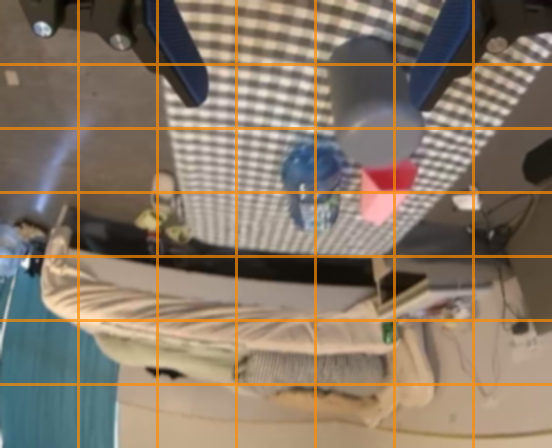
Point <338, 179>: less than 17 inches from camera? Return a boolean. True
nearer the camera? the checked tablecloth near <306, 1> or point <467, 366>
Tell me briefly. That would be the checked tablecloth near <306, 1>.
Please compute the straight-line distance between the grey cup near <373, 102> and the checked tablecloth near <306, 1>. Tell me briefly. Looks like 4.3 inches.
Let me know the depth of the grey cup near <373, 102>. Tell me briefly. Maybe 7.3 inches.
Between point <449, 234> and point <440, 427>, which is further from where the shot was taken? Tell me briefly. I think point <440, 427>.
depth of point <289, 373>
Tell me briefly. Its depth is about 60.5 inches.
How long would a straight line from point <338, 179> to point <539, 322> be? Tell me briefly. Close to 40.6 inches.
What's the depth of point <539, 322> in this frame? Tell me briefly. Around 28.8 inches.
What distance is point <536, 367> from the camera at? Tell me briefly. Depth: 29.7 inches.
